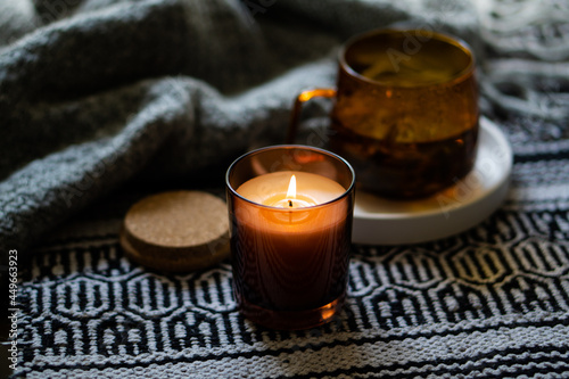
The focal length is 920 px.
Q: Would a 200 mm slot accommodate the amber glass cup at (404, 112) widthwise? Yes or no?
A: Yes.
Q: Which is closer to where the photo was taken from, the brown glass candle jar or the round cork coaster?
A: The brown glass candle jar.
Q: How far away does the round ceramic plate sit from the point where this was shot? (Unit: mm)
A: 617 mm.
